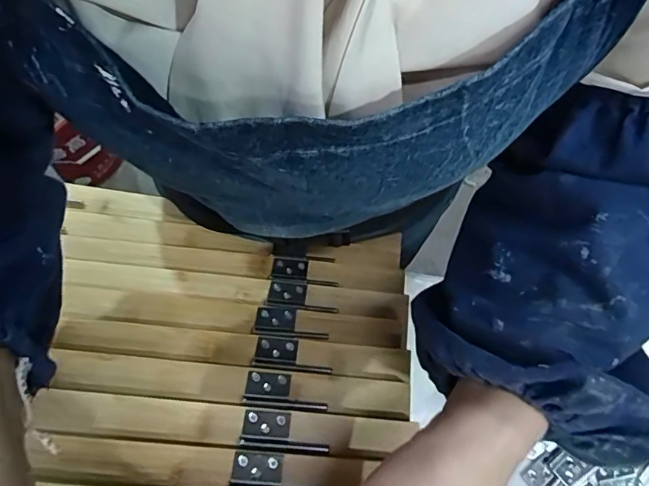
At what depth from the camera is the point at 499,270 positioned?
0.838 ft

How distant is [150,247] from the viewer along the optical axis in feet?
1.35

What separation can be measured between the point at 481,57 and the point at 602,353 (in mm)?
146

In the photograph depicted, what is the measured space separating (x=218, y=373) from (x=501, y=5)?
0.28 m

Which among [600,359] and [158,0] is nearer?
[158,0]

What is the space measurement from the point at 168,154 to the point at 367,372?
0.702 feet

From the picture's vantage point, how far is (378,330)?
1.190 ft

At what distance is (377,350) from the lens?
35.0 centimetres

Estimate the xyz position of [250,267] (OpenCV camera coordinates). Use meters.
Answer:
(-0.064, 0.021, 0.406)

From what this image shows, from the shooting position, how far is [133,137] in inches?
7.47

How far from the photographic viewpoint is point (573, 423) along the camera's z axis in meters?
0.20

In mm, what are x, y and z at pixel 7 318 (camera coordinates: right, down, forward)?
(-109, 26, 163)

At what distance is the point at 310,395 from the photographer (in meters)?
0.32

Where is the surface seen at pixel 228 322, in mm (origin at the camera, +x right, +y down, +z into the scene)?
(-74, 62, 367)

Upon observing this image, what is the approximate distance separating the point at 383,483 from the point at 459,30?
0.17 meters

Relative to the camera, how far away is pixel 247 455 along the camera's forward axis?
286 mm

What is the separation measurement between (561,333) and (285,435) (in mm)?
177

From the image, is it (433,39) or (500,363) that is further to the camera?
(500,363)

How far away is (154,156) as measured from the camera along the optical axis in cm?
19.9

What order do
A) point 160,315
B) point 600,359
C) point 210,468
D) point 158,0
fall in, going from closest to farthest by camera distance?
point 158,0 < point 600,359 < point 210,468 < point 160,315

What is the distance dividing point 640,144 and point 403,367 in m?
0.20

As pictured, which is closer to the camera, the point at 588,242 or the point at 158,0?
the point at 158,0

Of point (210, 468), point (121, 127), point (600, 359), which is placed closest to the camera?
point (121, 127)
